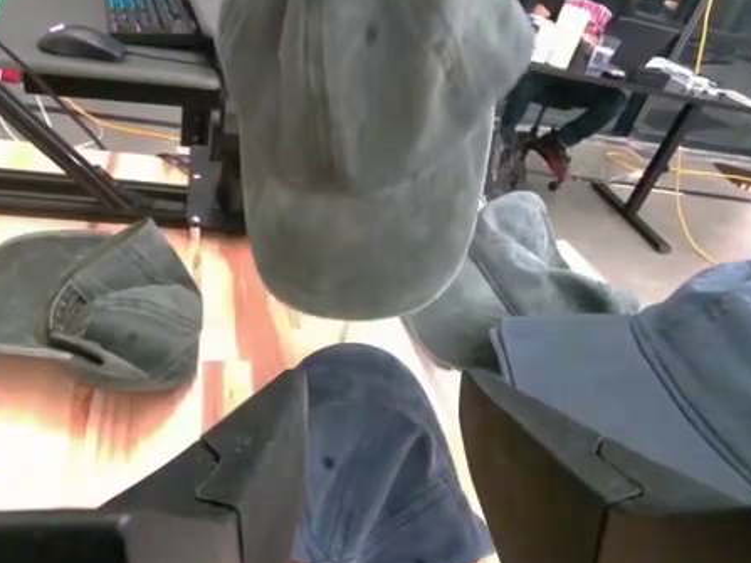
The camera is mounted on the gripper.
### In order to align with the blue hat at column 716, row 380, should the arm translate left or right?
(A) left (B) right
(B) right

### How far must the end effector move forward until its tips are level with the blue hat at column 716, row 380?
(A) 20.5 centimetres (B) 13.0 centimetres (C) 32.4 centimetres
(B) 13.0 centimetres

